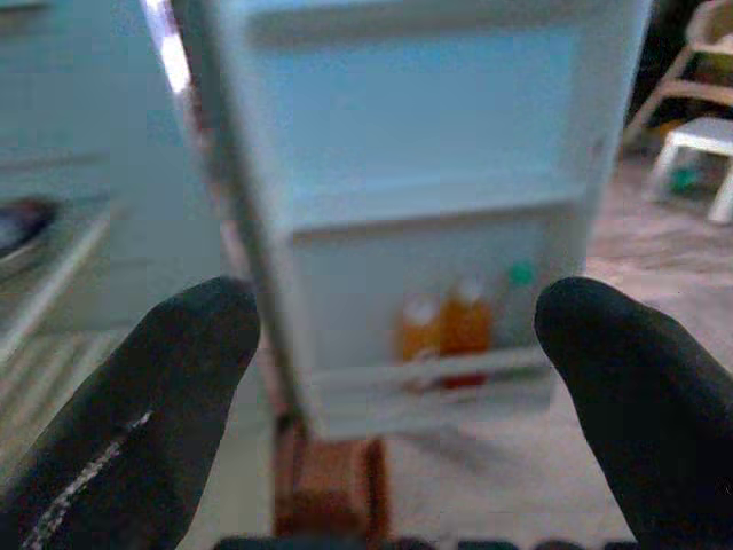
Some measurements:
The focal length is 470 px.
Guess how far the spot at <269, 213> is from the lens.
451 mm

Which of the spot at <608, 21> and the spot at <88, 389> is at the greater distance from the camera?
the spot at <608, 21>

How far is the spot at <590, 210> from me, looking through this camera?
456 mm

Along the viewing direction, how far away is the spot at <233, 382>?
93 mm

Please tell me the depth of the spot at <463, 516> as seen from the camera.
809 mm

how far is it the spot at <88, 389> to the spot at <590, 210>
473 mm

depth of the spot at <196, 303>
82 mm

